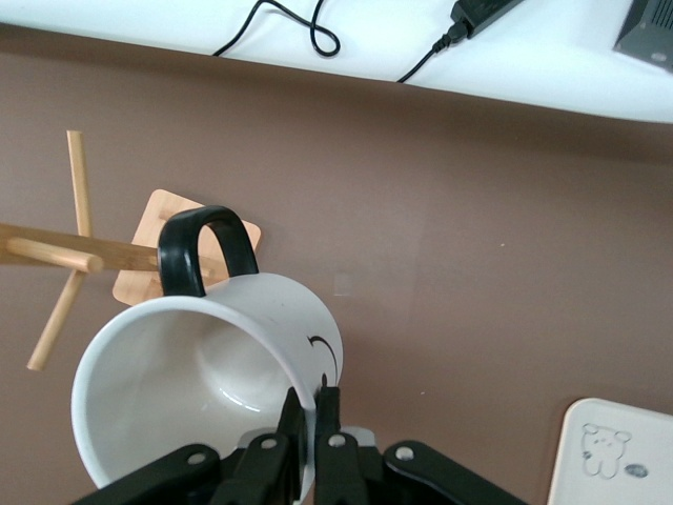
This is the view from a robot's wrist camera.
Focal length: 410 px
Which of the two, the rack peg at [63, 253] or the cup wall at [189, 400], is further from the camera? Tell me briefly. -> It's the rack peg.
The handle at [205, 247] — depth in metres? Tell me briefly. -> Somewhere near 0.546 metres.
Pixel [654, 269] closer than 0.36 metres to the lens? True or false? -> False.
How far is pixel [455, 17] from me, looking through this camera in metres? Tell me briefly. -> Looks like 0.540 metres.
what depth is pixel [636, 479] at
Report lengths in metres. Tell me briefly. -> Estimated at 0.511 metres.
